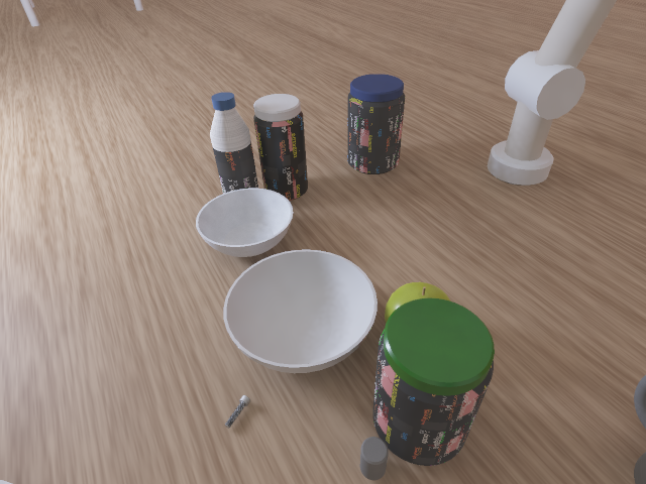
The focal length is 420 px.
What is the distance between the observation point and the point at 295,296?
495mm

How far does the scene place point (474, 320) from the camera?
313mm

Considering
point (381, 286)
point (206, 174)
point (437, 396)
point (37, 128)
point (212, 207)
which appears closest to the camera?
point (437, 396)

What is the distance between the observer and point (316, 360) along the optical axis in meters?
0.427

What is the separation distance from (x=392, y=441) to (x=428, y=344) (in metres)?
0.105

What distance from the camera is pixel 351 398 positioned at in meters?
0.403

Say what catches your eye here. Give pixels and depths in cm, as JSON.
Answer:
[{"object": "jar", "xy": [282, 144], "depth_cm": 58.5}, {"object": "bowl", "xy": [244, 221], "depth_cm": 60.7}]

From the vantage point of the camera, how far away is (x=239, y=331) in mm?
436

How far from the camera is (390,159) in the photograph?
685 millimetres

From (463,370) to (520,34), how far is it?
1311mm

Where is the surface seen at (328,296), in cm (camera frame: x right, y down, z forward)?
(0.6, 6.4, 49.0)

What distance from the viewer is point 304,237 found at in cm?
58.6

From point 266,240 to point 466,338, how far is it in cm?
28.2

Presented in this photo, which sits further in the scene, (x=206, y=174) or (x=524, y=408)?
(x=206, y=174)

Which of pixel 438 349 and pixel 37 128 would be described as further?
pixel 37 128

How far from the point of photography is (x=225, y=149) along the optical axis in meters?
0.575

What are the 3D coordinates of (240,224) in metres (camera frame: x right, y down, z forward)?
(-0.118, -0.025, 0.605)

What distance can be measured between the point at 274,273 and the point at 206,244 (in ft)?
0.463
